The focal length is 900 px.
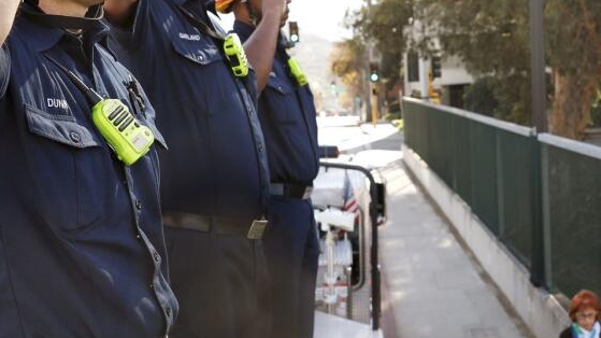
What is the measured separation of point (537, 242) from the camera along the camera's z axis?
8.23 m

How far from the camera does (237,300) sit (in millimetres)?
3012

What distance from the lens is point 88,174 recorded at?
1828mm

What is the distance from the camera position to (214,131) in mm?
3016

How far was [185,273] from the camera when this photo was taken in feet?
9.63

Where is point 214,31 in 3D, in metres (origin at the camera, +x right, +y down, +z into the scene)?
(-0.29, -0.47, 3.14)

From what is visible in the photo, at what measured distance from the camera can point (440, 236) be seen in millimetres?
13781

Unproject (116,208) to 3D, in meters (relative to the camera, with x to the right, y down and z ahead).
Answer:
(-0.36, 0.08, 1.87)

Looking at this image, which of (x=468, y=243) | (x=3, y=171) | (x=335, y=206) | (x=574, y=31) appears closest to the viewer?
(x=3, y=171)

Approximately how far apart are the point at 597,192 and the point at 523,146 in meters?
2.47

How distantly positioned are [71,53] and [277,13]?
1.80m

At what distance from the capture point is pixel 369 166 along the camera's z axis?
7297 millimetres

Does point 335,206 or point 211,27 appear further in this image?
point 335,206

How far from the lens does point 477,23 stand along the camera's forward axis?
23.9 m

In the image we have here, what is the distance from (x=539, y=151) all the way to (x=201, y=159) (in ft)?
19.4

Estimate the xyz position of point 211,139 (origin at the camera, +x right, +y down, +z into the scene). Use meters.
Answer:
(-0.28, -0.10, 3.02)

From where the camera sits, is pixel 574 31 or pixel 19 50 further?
pixel 574 31

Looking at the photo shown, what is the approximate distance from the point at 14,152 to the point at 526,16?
18.8m

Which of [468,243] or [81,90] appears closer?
[81,90]

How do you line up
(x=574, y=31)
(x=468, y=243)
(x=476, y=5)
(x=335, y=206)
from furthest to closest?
(x=476, y=5) > (x=574, y=31) > (x=468, y=243) > (x=335, y=206)

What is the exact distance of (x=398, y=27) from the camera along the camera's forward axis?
2520 centimetres

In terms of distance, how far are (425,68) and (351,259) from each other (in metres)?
54.4

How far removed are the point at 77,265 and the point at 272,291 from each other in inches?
70.8
